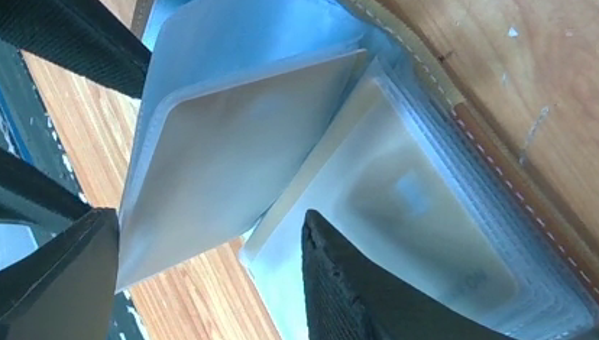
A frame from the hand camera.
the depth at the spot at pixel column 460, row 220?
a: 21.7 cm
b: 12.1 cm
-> b
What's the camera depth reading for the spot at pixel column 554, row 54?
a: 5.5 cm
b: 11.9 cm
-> b
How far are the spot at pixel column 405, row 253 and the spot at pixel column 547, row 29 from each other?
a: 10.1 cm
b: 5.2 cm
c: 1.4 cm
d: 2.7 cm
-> b
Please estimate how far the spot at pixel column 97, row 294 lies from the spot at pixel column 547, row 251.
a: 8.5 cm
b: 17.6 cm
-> a
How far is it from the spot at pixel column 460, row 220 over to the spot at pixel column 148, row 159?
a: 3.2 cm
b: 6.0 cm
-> b
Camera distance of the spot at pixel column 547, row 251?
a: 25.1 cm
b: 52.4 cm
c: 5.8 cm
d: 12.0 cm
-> d
